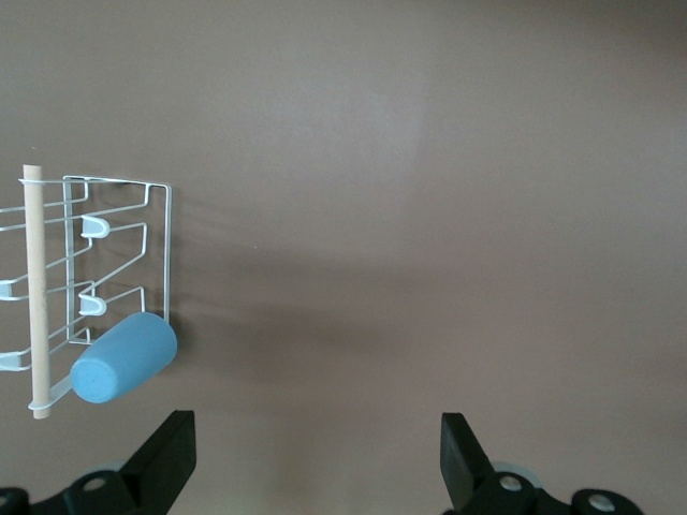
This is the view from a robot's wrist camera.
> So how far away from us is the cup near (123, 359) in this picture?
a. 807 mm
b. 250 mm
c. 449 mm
c.
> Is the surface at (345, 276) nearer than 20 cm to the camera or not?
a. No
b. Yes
a.
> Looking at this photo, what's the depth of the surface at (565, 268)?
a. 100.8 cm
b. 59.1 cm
b.
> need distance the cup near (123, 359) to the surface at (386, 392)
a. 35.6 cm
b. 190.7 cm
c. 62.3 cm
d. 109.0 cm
a.
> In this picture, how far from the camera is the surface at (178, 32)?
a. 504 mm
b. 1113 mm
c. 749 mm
a.
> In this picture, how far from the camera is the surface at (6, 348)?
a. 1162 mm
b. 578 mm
b.
